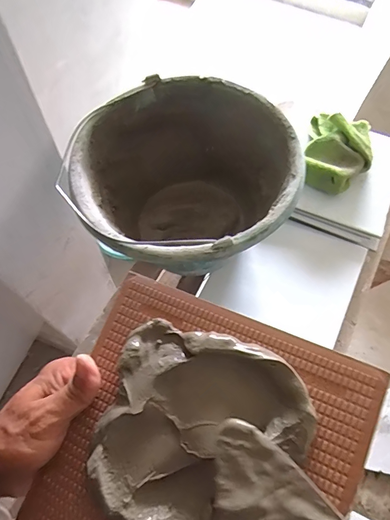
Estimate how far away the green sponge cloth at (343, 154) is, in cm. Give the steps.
Edge pixels: (336, 113), (336, 195)
Real size: about 12.8 cm
Size in the image = 195 - 113 = 82 px
Focal length: about 370 px
Distance from the camera = focal length * real size / size in the image = 370 * 12.8 / 82 = 57.8 cm
